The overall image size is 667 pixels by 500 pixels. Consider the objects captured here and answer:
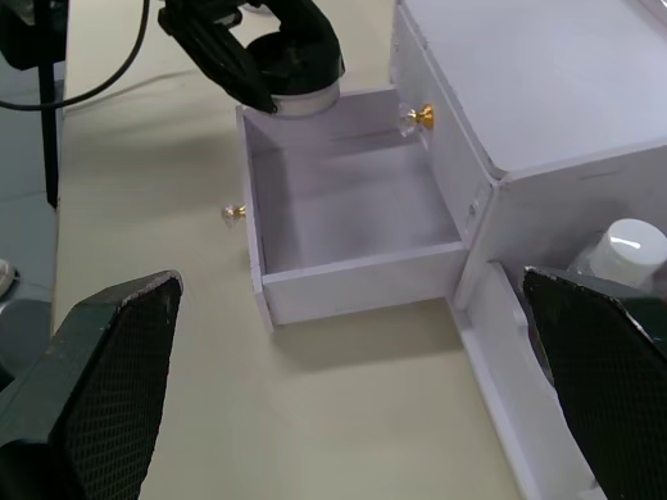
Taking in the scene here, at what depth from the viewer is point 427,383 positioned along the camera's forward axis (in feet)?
0.946

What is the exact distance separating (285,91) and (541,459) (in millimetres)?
217

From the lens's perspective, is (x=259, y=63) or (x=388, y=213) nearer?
(x=259, y=63)

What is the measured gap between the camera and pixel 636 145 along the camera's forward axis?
214mm

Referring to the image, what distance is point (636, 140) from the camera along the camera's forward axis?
0.218m

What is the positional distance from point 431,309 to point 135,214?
216 millimetres

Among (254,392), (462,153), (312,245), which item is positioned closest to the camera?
(462,153)

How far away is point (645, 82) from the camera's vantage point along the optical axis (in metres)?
0.242

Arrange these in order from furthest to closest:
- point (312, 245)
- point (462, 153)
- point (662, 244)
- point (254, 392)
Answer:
point (312, 245), point (254, 392), point (462, 153), point (662, 244)

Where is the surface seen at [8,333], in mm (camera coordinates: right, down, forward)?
(-275, 71, 413)

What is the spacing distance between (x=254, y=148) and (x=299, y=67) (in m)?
0.100

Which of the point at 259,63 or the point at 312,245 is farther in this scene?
the point at 312,245

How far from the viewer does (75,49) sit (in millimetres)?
474

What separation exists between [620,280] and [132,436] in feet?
0.633

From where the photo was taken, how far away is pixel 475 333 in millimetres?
284

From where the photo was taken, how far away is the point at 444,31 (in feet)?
0.894

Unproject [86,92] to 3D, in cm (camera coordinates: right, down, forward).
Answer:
(-21.8, -13.9, 43.2)

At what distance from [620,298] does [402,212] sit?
268 millimetres

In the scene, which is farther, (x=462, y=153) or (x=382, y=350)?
(x=382, y=350)

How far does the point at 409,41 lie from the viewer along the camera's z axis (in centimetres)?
28.4

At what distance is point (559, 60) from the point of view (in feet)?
0.838

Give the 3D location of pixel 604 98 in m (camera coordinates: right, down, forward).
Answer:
(0.125, -0.070, 0.236)
